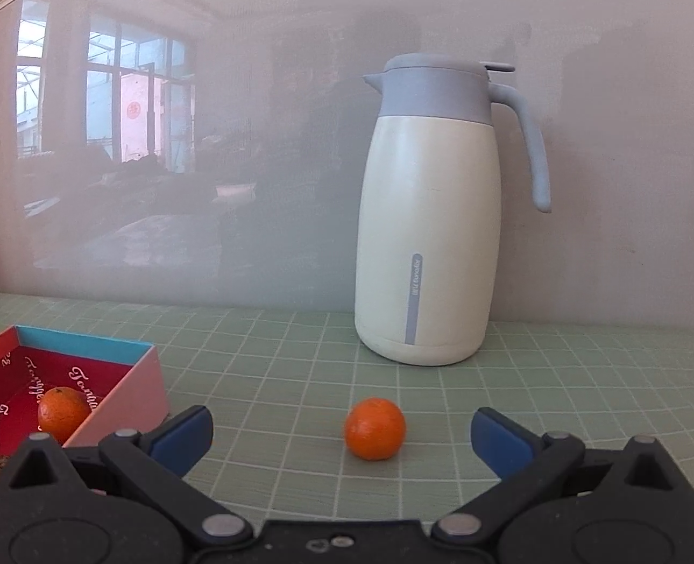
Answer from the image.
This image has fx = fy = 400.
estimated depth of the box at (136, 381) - 8.7 inches.
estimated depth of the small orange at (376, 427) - 8.7 inches.
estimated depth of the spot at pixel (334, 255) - 17.5 inches.
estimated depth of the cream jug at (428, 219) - 11.8 inches.
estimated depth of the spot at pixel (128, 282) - 19.0 inches.
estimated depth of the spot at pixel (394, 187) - 12.0 inches.
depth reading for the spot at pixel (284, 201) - 17.1 inches.
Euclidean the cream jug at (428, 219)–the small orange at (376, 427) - 6.3 inches.
